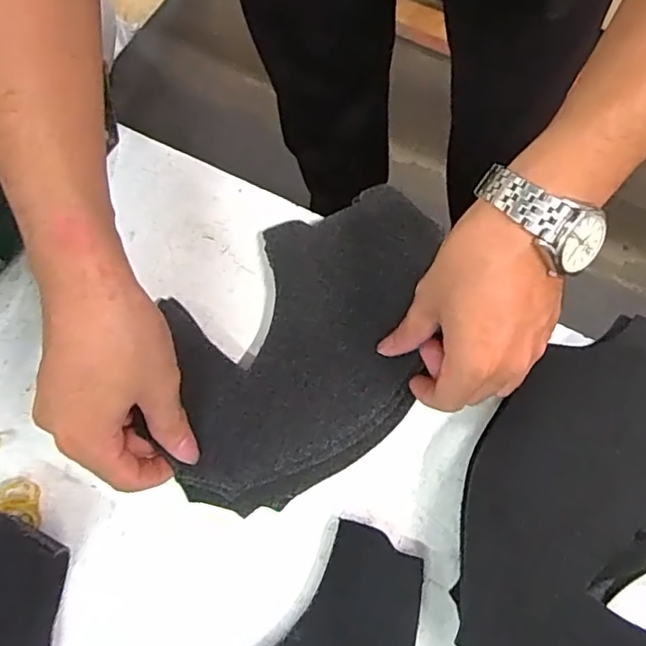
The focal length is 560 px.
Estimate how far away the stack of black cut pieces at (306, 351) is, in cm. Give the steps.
Edge pixels: (281, 223), (279, 508)
True span ≈ 20.3 cm
Apparent span = √((281 - 279)² + (508 - 223)²) = 285 px
Distance from the camera = focal length · true span / apparent span = 560 · 20.3 / 285 = 39.9 cm
